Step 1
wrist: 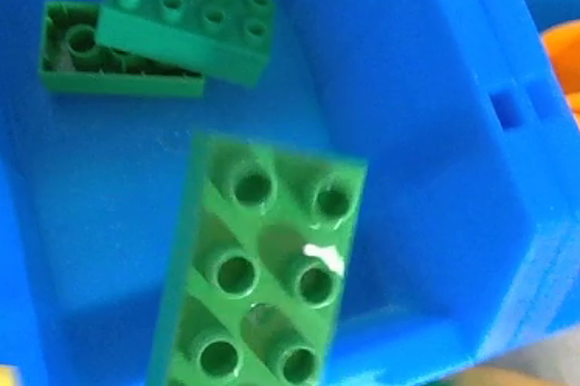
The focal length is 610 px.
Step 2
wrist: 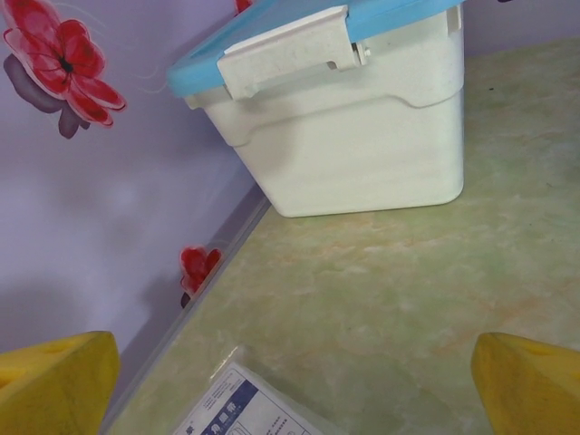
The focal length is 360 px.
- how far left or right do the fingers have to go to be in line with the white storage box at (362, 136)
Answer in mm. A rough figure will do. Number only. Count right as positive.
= +52
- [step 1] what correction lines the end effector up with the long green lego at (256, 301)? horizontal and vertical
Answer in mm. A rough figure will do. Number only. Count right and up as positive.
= [+4, +0]
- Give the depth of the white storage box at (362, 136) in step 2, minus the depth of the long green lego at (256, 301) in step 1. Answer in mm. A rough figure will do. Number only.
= 172
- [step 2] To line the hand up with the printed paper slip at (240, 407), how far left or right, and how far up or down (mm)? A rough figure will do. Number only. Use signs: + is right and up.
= [-33, -139]
